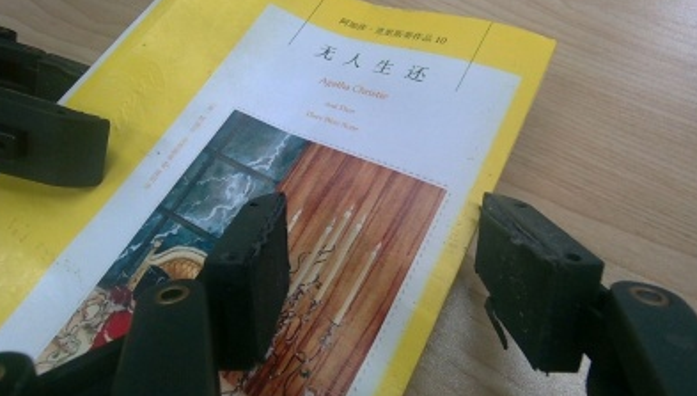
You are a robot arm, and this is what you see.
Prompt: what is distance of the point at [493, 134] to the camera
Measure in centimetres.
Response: Maybe 11.9 centimeters.

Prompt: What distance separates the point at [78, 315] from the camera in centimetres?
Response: Depth: 12.0 centimeters.

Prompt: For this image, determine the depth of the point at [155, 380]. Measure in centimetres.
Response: 4.6 centimeters or so.

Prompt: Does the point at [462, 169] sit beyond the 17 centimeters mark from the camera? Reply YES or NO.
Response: NO.

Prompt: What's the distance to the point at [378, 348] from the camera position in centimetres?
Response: Around 10.5 centimeters.

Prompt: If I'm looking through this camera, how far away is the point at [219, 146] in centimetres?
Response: Maybe 12.3 centimeters.

